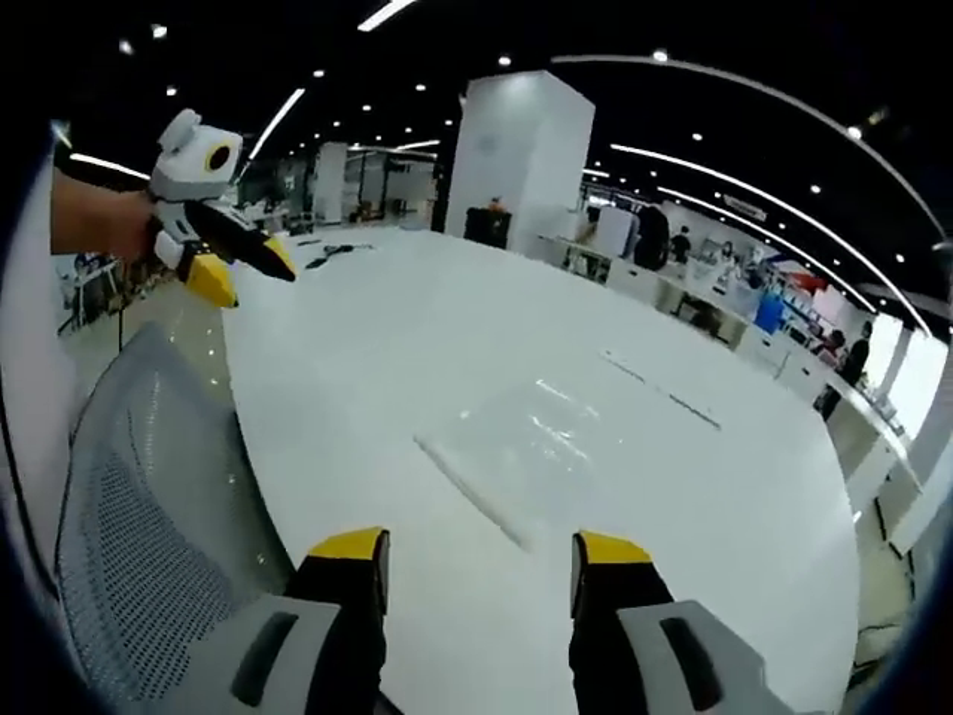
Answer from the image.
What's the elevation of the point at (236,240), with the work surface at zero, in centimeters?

20.8 centimetres

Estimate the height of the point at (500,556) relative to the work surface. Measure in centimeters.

0.0 centimetres

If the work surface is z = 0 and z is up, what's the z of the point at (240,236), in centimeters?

21.1 centimetres

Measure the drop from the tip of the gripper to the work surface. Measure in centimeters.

13.0 centimetres

